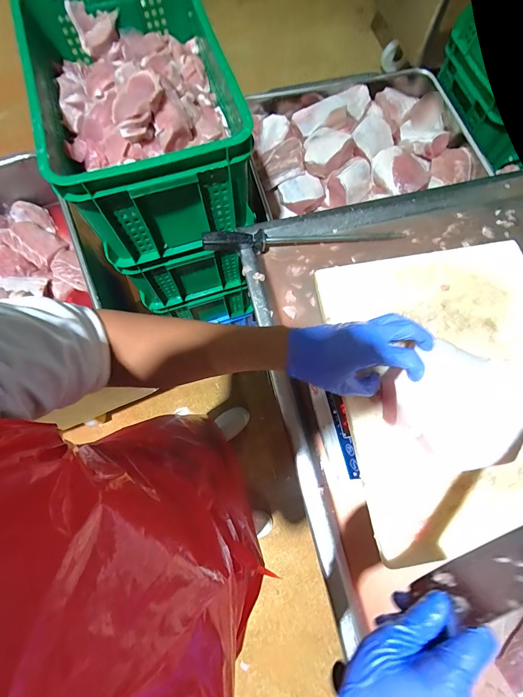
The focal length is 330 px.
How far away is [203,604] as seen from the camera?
21.6 cm

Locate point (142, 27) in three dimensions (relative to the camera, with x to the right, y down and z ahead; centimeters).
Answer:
(-27.6, -73.9, 74.8)

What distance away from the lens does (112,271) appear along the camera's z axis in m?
1.112

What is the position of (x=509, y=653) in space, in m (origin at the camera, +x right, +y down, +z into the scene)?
(0.352, 0.434, 0.474)

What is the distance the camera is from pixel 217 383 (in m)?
1.439

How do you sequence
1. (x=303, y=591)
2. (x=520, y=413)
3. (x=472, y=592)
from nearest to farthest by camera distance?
(x=472, y=592), (x=520, y=413), (x=303, y=591)

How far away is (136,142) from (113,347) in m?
0.469

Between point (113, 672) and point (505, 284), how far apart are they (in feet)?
1.897

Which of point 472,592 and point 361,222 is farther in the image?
point 361,222

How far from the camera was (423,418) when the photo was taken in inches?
15.27

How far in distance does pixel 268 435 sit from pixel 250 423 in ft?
0.311

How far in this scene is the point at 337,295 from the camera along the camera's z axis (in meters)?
0.462

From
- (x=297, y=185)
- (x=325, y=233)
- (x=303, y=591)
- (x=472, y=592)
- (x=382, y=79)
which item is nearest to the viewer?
(x=472, y=592)

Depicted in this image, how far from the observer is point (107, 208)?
0.600m

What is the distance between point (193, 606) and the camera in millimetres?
206

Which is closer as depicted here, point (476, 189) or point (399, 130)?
point (476, 189)

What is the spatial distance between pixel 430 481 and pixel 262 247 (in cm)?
48.5

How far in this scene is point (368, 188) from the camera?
3.184 ft

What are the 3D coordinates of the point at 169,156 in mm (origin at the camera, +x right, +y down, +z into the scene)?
(-150, -314, 533)

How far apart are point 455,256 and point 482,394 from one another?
214 millimetres

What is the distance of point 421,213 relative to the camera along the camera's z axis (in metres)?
0.711

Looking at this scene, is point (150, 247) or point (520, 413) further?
point (150, 247)

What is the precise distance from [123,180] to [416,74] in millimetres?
1110
